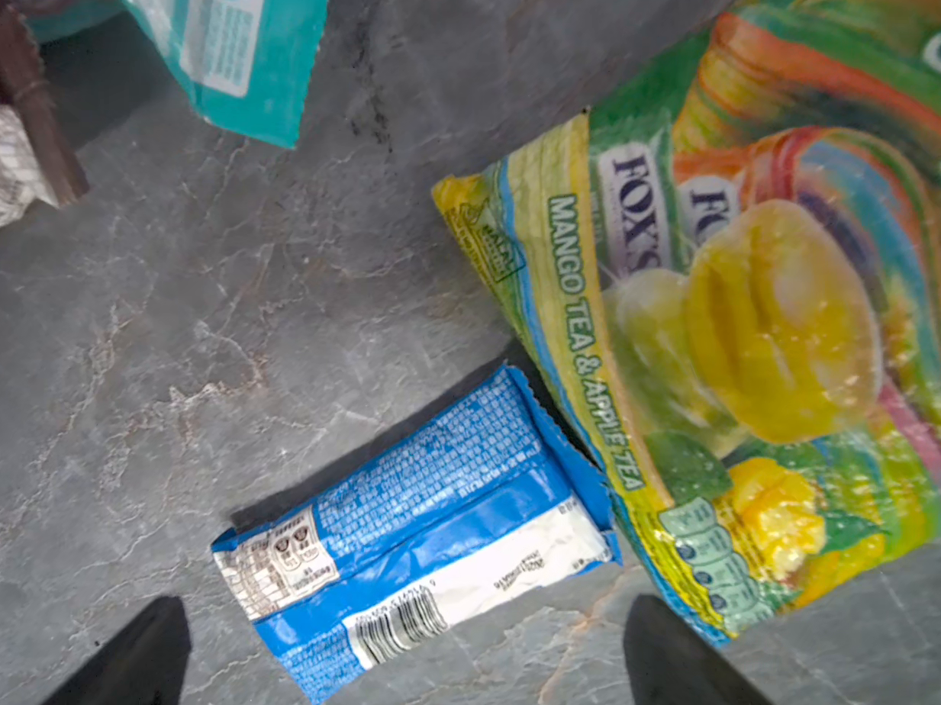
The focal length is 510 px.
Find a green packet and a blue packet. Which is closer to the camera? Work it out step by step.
Green packet: at (802, 263), depth: about 10.2 cm
Blue packet: at (471, 517), depth: about 14.6 cm
Compare the depths: 10.2 < 14.6
Closer: green packet
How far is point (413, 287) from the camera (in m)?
0.15
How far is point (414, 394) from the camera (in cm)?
15.9
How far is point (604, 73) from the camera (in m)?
0.13
